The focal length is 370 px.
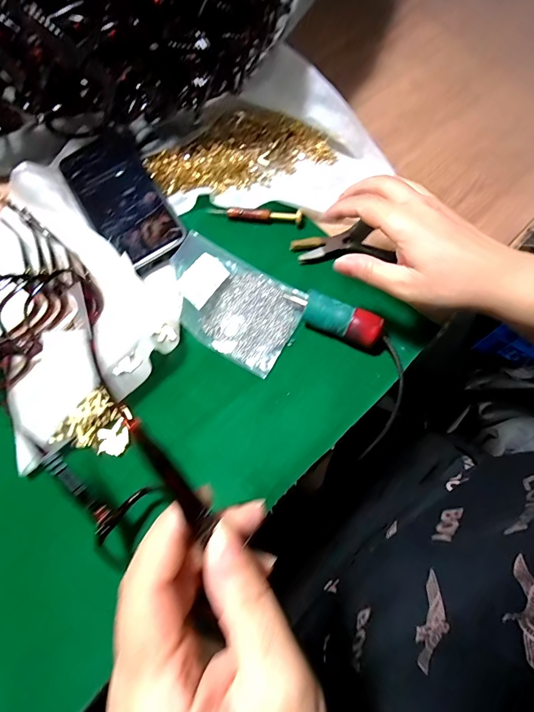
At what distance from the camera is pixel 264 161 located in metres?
0.419

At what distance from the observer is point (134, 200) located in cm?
37.2

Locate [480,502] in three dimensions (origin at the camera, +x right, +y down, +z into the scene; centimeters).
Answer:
(16.7, 11.4, 29.1)

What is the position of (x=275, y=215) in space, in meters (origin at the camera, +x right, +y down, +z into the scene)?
(0.009, -0.143, 0.382)

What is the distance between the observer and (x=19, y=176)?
382mm

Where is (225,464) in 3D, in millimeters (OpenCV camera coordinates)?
(-33, 85, 294)

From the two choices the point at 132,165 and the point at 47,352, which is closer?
the point at 47,352

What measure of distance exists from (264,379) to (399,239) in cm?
15.2

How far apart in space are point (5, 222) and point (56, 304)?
0.124m

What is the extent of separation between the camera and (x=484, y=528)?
0.262 metres

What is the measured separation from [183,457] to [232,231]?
0.769 ft

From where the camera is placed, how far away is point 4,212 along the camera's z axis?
36.6 cm

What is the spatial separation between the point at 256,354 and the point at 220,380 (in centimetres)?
3.9

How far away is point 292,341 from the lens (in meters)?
0.336

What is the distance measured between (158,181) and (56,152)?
11.9cm

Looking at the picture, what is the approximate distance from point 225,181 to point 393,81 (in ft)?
0.929

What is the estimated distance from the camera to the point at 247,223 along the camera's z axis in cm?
38.8

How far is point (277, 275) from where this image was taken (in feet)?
1.322

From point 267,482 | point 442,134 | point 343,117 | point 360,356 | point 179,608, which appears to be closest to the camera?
point 179,608

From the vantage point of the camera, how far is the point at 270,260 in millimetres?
400

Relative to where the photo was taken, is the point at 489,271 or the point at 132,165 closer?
the point at 489,271

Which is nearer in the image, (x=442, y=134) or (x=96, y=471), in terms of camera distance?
(x=96, y=471)

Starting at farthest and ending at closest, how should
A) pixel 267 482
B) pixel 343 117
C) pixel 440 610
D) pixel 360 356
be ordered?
pixel 343 117, pixel 360 356, pixel 267 482, pixel 440 610
